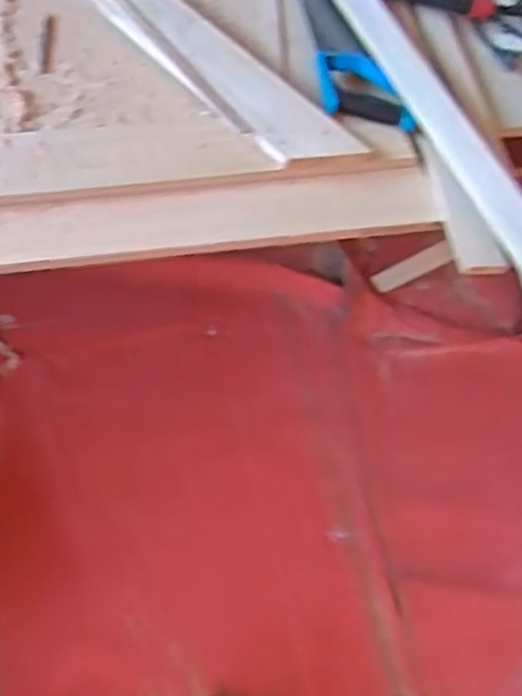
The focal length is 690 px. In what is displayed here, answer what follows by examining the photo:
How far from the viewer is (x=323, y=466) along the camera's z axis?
5.122 ft

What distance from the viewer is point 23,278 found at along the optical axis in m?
1.598

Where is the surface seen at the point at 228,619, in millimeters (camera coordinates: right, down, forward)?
(-67, 543, 1390)

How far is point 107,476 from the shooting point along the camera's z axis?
1.524 m

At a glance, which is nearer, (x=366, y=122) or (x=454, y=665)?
(x=366, y=122)

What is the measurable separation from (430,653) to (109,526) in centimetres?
70.3

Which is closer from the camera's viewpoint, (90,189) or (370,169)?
(90,189)

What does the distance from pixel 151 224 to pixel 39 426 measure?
87.1cm

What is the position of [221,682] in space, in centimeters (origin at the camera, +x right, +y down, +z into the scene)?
(-7.8, 64.2, 133.8)

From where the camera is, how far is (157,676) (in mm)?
1325

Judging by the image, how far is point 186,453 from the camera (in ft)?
5.137

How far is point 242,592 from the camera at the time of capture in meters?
1.417

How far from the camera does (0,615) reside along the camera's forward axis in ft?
4.335

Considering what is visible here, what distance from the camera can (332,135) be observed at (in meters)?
0.886

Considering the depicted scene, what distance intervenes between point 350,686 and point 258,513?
1.221ft

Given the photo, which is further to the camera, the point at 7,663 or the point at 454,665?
the point at 454,665

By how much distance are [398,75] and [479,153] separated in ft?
0.846

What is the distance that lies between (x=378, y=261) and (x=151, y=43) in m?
0.974

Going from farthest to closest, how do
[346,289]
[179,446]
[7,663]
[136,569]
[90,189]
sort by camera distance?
[346,289]
[179,446]
[136,569]
[7,663]
[90,189]

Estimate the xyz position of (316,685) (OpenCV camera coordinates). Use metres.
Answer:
(0.104, 0.644, 1.344)

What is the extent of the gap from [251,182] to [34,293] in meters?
0.915

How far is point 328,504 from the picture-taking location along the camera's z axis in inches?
59.80

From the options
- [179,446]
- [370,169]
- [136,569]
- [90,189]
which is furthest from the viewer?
[179,446]
